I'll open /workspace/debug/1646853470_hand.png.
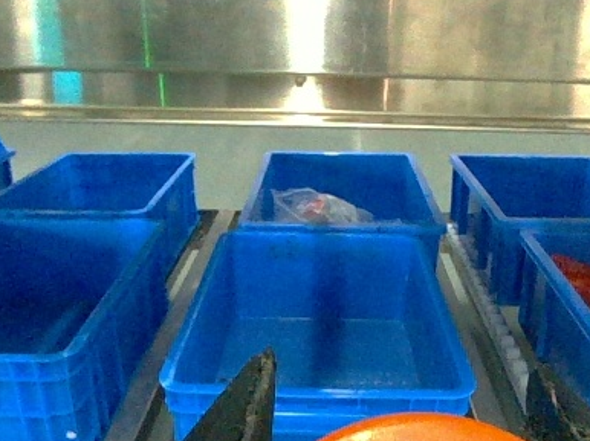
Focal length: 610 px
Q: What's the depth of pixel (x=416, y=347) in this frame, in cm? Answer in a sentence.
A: It's 91.6 centimetres away.
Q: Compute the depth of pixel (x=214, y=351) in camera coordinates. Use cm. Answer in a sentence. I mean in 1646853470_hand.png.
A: It's roughly 88.2 centimetres from the lens.
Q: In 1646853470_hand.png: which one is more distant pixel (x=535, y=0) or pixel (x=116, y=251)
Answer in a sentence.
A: It would be pixel (x=116, y=251).
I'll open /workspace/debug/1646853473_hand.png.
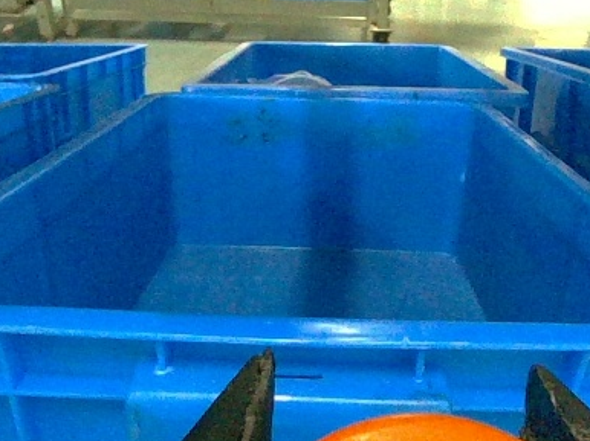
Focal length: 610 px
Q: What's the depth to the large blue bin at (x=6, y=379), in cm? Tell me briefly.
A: Roughly 20.3 centimetres.
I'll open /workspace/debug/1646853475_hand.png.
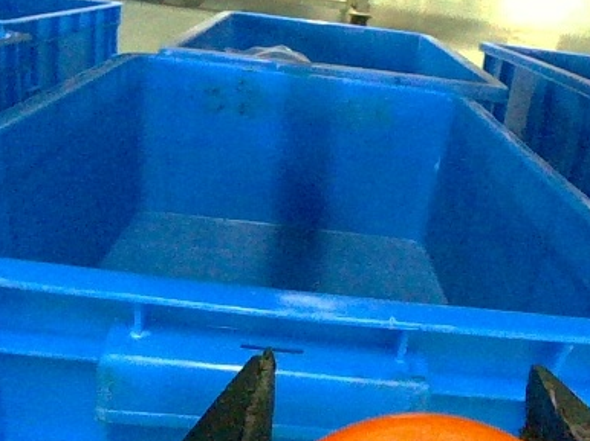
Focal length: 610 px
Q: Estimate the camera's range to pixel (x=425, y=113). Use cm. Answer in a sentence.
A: I'd say 58.2 centimetres.
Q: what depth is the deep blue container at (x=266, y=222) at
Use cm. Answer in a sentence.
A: I'd say 62.4 centimetres.
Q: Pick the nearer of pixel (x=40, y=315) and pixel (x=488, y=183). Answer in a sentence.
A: The closer one is pixel (x=40, y=315).
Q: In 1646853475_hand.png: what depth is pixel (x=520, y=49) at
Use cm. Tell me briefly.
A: Somewhere near 100.2 centimetres.
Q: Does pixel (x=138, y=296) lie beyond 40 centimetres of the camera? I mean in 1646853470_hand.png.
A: Yes
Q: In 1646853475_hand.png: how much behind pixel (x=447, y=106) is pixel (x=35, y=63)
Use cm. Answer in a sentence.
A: I'd say 15.3 centimetres.
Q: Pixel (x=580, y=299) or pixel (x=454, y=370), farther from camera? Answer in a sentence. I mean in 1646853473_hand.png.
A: Pixel (x=580, y=299) is further.
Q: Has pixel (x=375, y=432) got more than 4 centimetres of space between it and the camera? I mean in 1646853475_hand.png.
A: Yes
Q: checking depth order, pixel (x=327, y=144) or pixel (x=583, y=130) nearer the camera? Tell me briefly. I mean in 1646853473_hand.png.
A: Closer: pixel (x=327, y=144)
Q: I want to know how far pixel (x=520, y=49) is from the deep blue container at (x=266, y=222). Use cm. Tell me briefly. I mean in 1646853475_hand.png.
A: About 62.0 centimetres apart.
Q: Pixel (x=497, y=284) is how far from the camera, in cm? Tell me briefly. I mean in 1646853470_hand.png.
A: Depth: 110.0 centimetres.
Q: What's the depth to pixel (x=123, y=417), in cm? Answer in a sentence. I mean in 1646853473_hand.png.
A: It's 21.1 centimetres away.
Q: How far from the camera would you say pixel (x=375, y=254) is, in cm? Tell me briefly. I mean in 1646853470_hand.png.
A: 100.6 centimetres, roughly.
